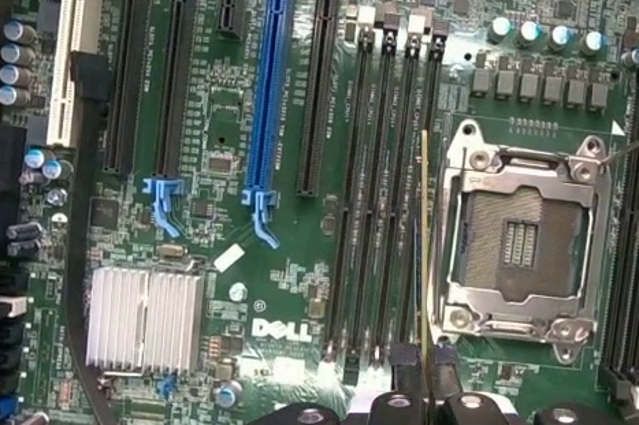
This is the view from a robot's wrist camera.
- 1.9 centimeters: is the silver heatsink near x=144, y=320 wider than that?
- yes
